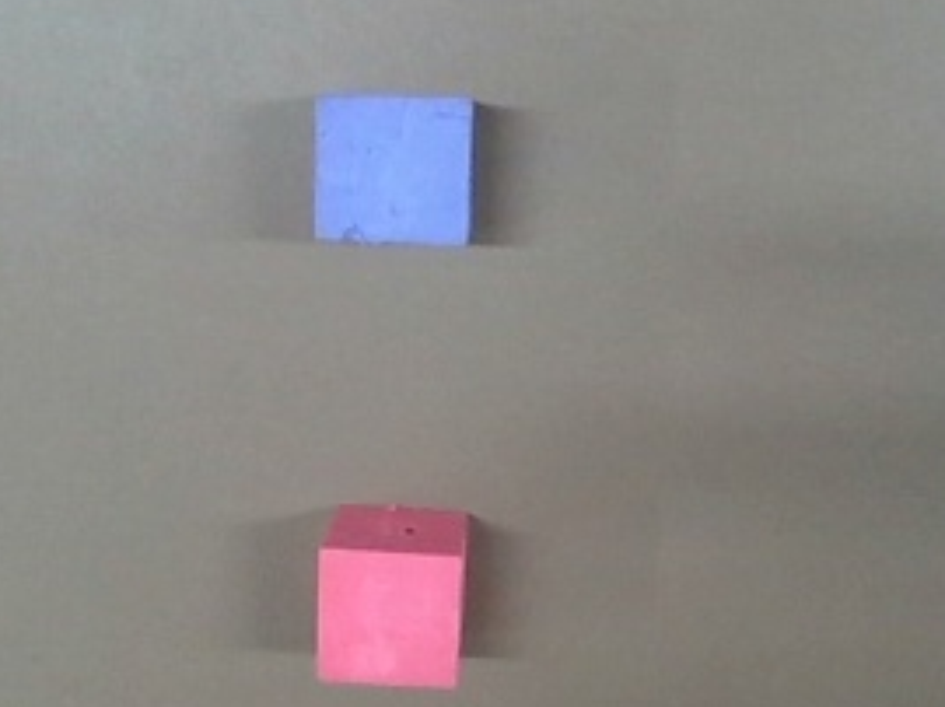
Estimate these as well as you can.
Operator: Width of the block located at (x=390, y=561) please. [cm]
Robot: approx. 5.9 cm
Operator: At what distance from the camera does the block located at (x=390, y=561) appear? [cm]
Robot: approx. 56.8 cm
